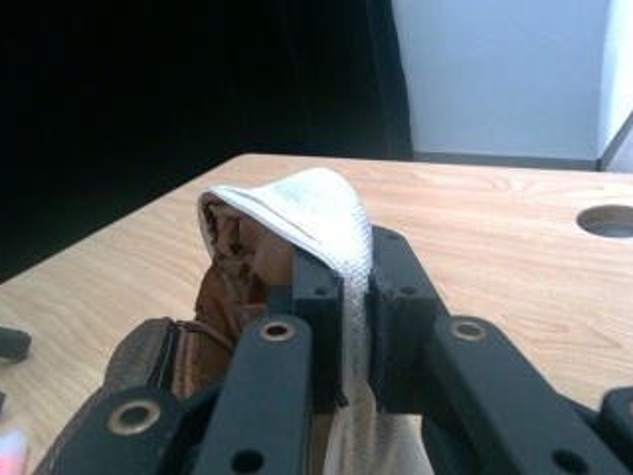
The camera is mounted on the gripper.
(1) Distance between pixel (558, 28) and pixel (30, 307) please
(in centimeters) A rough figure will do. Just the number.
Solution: 162
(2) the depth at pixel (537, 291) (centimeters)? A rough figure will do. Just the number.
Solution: 28
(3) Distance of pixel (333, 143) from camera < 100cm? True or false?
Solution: false
